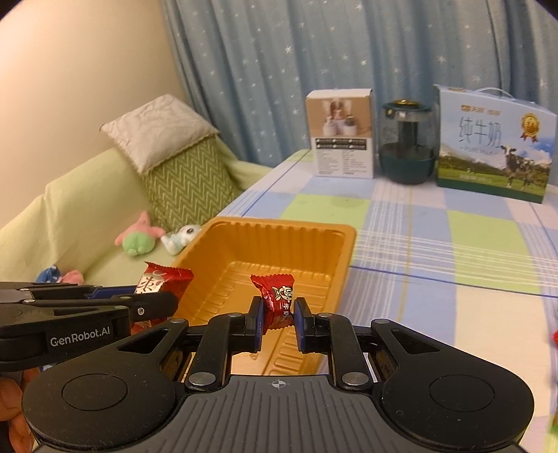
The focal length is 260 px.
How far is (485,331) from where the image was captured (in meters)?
0.218

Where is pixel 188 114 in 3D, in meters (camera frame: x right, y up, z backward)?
(-0.436, 0.610, -1.102)

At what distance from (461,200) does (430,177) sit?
0.339 feet

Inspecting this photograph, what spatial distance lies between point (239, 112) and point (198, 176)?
1.473 ft

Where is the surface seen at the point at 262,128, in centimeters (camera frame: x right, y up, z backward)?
(-8.1, 54.8, -118.4)

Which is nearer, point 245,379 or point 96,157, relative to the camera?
point 245,379

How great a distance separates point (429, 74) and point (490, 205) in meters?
0.467

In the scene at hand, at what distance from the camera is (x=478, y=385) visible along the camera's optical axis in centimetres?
4.3

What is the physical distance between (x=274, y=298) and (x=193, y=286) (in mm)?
225

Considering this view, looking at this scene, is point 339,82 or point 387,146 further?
point 339,82

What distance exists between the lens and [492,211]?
1.204 feet

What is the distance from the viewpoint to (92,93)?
92.6 cm

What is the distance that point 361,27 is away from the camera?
0.567 metres

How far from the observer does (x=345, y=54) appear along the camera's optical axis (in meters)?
0.673

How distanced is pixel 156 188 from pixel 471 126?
3.755ft

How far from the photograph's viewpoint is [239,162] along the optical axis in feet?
4.136

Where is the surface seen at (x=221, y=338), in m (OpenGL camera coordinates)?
(-0.018, -0.031, -0.078)

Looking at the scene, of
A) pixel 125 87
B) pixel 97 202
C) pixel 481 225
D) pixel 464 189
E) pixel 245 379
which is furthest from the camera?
pixel 125 87

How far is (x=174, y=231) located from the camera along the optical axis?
1141 mm

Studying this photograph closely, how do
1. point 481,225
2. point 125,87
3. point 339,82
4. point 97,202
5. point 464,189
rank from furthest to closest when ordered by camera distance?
point 125,87 > point 97,202 > point 339,82 > point 464,189 > point 481,225

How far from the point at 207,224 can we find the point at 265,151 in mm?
980

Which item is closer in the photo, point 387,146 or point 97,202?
point 387,146

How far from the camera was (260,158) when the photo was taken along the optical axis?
51.15 inches
